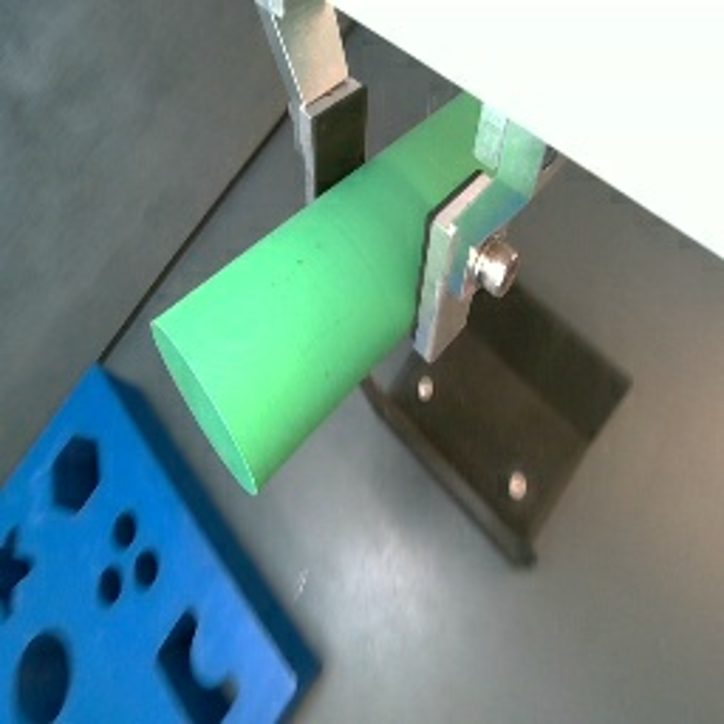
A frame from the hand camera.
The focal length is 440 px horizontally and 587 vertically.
The spot at (x=298, y=38) appears at a camera distance of 12.6 cm.
Measured from the camera, the closer of the spot at (x=428, y=374) and the spot at (x=55, y=301) is the spot at (x=428, y=374).
The camera's distance to the spot at (x=403, y=527) comes out to 29.8 cm.
The spot at (x=94, y=600) sits 28.1 cm from the camera.
Along the camera's viewing axis, the spot at (x=716, y=388) is 27.6 cm out.
The distance from the camera to the spot at (x=227, y=89) is 38.1 cm.
